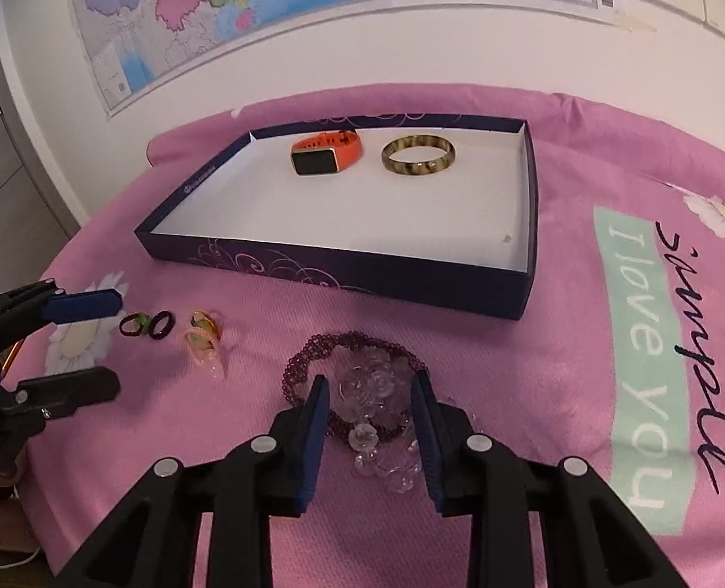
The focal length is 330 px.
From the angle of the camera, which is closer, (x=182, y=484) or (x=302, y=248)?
(x=182, y=484)

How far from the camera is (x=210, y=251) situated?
197 mm

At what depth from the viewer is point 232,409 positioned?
140mm

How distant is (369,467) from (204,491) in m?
0.07

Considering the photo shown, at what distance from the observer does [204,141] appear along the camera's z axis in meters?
0.45

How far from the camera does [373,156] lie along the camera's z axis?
270 millimetres

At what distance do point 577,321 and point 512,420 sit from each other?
62mm

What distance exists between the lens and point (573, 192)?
19.5 cm

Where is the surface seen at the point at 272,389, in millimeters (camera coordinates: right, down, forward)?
(-42, 45, 144)

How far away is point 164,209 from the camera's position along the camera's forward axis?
253mm

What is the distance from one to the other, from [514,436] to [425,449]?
0.05 m

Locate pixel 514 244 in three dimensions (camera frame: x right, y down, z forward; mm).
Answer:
(88, -29, 172)

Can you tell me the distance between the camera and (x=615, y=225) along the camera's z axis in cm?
16.5

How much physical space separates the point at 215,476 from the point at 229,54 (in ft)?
1.65

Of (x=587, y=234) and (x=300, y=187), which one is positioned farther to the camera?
(x=300, y=187)

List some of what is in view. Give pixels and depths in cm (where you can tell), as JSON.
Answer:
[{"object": "brown bangle", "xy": [419, 157]}, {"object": "dark blue tray", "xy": [344, 269], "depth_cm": 15.9}, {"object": "purple bead bracelet", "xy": [308, 355]}, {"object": "orange watch", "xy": [326, 154], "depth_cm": 25.1}, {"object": "green-stone ring", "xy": [203, 332]}]

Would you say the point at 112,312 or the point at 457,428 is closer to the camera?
the point at 457,428

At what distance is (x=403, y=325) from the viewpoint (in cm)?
15.2
